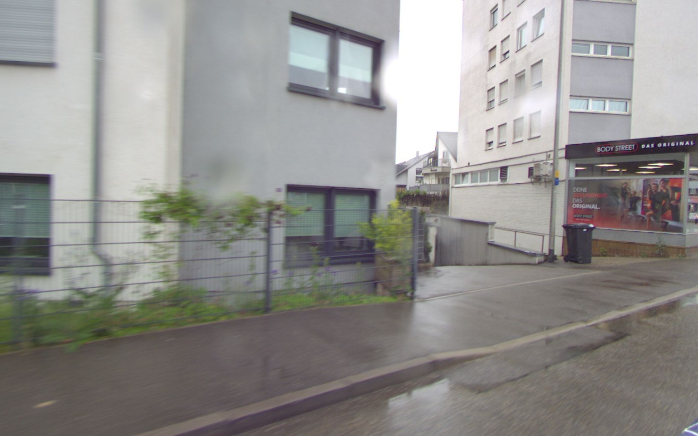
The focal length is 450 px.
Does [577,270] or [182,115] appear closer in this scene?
[182,115]

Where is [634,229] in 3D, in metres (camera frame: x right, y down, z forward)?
(9.88, 0.38, 15.90)

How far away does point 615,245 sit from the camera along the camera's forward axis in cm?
1645

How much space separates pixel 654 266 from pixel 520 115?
18.2 metres

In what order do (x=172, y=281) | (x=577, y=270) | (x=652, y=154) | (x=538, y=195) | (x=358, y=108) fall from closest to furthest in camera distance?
1. (x=172, y=281)
2. (x=358, y=108)
3. (x=577, y=270)
4. (x=652, y=154)
5. (x=538, y=195)

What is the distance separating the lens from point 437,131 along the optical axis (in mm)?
54592

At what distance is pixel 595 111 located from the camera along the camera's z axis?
23.4 meters

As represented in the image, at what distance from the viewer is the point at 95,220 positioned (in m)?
6.21

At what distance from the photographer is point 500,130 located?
100 feet

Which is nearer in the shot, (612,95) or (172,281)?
(172,281)

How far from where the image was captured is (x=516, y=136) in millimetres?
28439

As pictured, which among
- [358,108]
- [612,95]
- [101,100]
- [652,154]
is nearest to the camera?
[101,100]

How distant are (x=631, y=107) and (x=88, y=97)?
25.6 m

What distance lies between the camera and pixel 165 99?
6.39 metres

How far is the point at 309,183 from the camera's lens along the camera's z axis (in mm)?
7957

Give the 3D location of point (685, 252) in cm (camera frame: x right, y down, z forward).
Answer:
(1061, 105, 1455)

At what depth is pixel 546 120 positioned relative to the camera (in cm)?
2488

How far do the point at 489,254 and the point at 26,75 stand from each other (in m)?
15.0

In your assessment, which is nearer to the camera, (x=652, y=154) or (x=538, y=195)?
(x=652, y=154)

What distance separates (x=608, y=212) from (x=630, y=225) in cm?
86

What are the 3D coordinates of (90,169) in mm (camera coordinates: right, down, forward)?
(-3685, -660, 6316)

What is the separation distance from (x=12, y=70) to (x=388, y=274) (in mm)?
6270

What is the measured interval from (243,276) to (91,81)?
11.7ft
